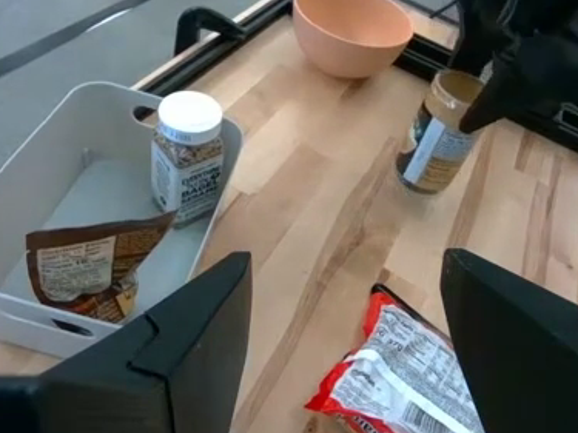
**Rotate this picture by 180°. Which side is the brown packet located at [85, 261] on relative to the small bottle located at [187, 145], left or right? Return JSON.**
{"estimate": "right"}

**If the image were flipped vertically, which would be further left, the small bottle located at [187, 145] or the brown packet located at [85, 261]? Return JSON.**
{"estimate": "the brown packet"}

